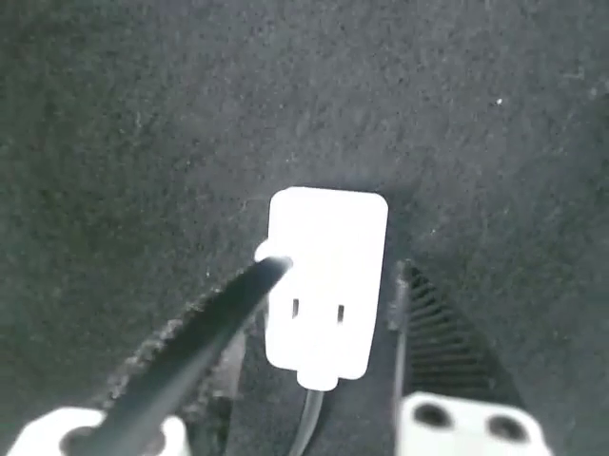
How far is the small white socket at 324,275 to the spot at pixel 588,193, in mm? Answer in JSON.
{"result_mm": 82}
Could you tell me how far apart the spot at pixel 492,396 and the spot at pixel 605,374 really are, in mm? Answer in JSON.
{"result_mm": 86}
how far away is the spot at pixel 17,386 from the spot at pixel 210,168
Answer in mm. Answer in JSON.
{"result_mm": 98}
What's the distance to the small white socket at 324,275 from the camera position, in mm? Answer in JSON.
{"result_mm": 114}
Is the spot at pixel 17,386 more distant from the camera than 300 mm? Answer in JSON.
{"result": false}
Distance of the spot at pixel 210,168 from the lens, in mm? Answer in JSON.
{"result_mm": 127}
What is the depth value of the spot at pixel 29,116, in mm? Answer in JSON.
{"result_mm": 125}
